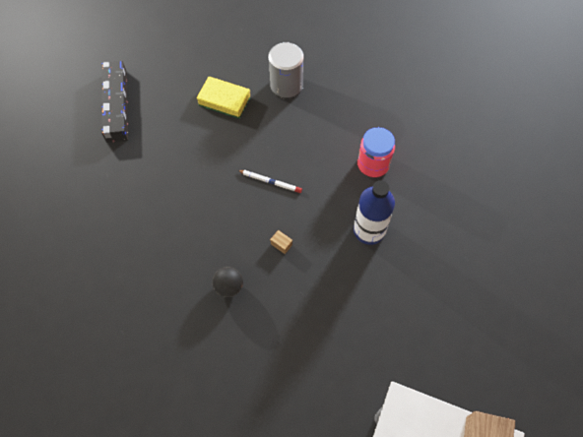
the ball located at (227, 281) observed depth (m) ... 1.15
the box located at (114, 101) camera range (m) ... 1.35
distant one of the can located at (286, 70), the point at (387, 206) ... can located at (286, 70)
